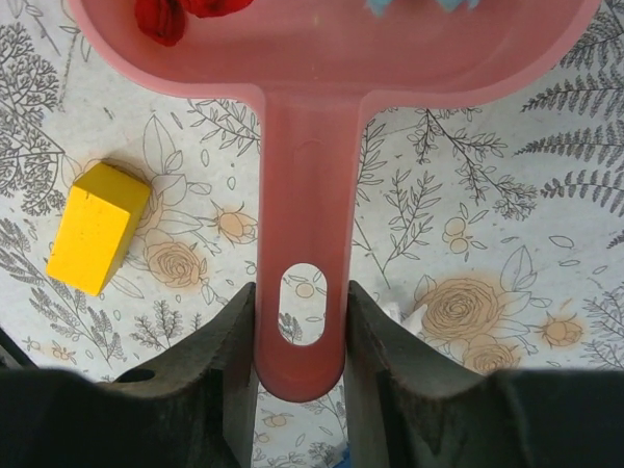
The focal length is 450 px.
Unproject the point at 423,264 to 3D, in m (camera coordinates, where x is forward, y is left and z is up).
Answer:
(0.214, -0.053, -0.015)

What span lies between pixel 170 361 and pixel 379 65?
101 millimetres

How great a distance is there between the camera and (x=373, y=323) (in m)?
0.101

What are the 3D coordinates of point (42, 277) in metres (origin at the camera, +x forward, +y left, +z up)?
(0.226, 0.138, -0.022)

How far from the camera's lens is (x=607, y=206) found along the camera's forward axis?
0.197m

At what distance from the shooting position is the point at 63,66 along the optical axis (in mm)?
175

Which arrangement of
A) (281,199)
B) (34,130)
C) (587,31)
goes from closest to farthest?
(281,199) → (587,31) → (34,130)

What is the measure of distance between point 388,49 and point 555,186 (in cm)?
10.6

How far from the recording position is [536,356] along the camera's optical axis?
9.45 inches

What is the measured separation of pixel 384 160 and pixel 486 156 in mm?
42

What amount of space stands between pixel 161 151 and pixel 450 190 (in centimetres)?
12.5

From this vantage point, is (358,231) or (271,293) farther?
(358,231)

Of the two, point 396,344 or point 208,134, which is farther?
point 208,134

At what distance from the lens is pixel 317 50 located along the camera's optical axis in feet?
0.444

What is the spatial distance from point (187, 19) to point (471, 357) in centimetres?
20.9

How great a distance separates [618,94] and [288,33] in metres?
0.131

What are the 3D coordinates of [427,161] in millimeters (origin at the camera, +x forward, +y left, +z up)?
(189, -48, 30)

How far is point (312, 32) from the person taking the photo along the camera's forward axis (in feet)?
0.444

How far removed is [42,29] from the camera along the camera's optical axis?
16.8 centimetres

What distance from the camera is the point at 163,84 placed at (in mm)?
109

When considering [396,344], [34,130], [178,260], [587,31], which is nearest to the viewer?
[396,344]

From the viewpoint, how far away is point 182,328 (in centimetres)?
23.9

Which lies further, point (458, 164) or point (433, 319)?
point (433, 319)
